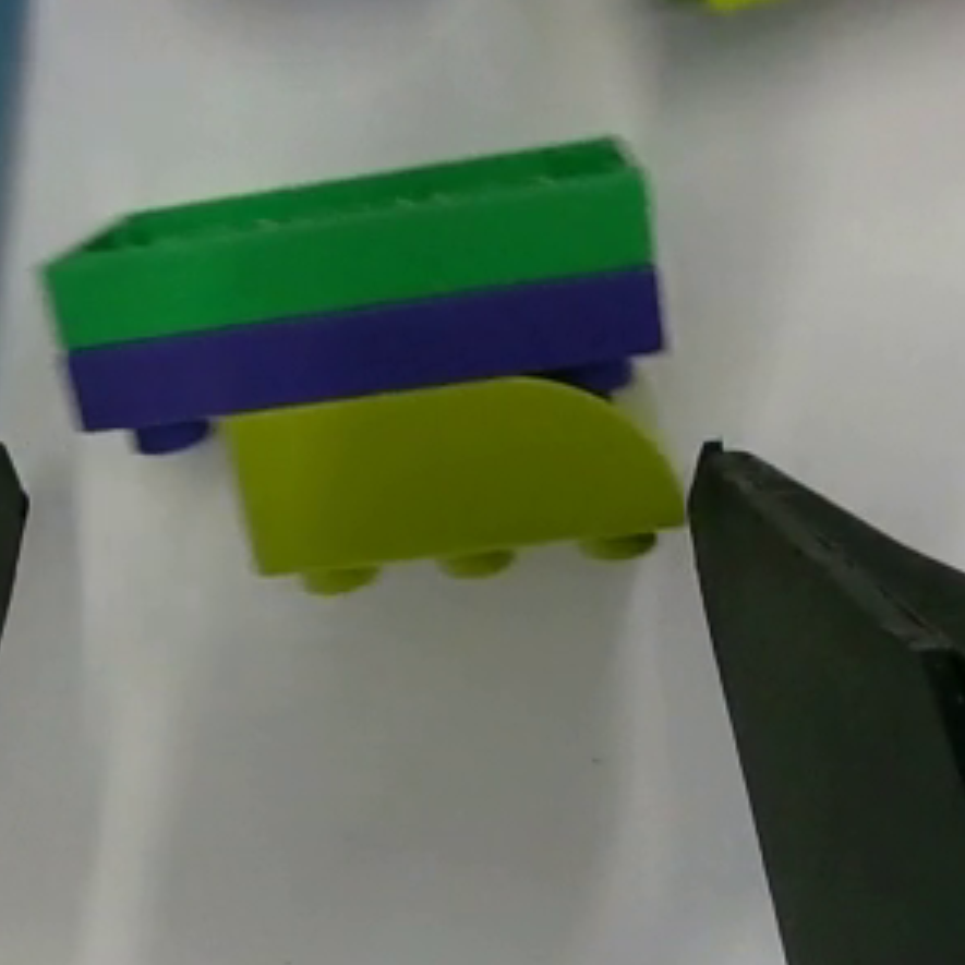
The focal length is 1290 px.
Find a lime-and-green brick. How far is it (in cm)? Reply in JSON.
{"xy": [561, 210], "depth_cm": 12.3}
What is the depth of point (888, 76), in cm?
15.0
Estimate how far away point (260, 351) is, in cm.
12.9
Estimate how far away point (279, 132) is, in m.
0.158
